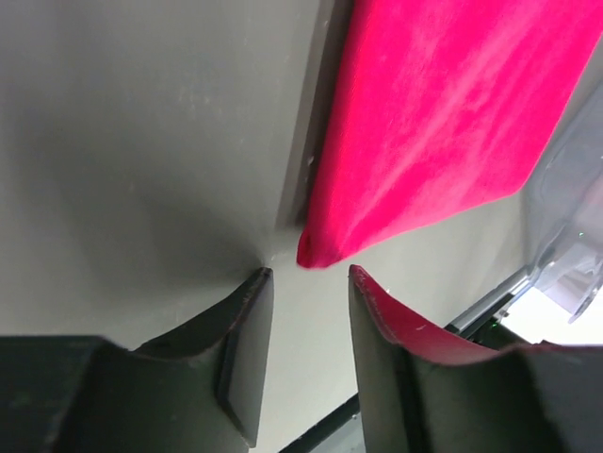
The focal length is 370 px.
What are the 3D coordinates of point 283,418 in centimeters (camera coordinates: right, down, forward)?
(-1.5, 12.5, 23.9)

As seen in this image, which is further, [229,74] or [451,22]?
[451,22]

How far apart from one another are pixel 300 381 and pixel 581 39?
267mm

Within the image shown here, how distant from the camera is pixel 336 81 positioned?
0.409 ft

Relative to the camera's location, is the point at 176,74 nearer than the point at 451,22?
Yes

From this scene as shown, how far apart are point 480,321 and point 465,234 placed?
269 mm

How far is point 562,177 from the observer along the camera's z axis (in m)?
0.368

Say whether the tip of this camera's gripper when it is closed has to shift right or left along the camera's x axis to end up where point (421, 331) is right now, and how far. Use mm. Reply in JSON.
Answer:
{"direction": "right", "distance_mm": 25}

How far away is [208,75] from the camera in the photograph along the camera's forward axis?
0.095 metres

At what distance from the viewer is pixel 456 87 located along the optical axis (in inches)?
6.06

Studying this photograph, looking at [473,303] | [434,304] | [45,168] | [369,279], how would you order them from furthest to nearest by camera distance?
[473,303], [434,304], [369,279], [45,168]

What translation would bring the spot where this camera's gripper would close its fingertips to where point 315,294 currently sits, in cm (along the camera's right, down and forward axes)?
(0.4, 1.5, 3.8)

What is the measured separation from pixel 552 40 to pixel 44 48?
23.2 cm

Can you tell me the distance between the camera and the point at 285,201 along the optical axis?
13.8 centimetres

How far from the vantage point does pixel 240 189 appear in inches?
4.75

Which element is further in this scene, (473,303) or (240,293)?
(473,303)

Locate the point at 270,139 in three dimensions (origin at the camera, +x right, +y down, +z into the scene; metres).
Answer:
(-0.011, -0.028, 0.119)

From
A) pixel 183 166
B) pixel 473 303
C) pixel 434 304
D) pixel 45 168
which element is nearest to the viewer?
pixel 45 168

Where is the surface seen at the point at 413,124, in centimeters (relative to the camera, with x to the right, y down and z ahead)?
(4.2, -4.0, 14.4)

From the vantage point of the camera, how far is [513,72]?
185 millimetres

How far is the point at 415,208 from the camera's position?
0.179 m

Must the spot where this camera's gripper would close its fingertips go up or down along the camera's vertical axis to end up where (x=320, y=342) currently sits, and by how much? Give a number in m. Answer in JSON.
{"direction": "down", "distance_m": 0.049}

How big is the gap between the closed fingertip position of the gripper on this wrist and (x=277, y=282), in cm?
1.8

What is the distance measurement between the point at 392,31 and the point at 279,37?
3.6 cm

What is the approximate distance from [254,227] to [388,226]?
2.65 inches

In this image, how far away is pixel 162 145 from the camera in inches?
3.79

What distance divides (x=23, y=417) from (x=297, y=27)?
106 mm
